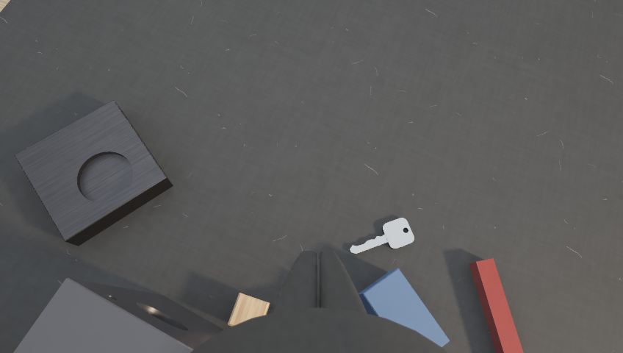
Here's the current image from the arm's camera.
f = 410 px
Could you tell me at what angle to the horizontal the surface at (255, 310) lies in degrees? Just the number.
0
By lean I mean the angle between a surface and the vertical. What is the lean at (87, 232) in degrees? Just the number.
0
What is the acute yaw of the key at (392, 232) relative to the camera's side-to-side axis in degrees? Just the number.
20
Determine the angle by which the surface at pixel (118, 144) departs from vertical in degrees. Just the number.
90
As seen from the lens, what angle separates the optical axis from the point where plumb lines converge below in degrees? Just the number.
19
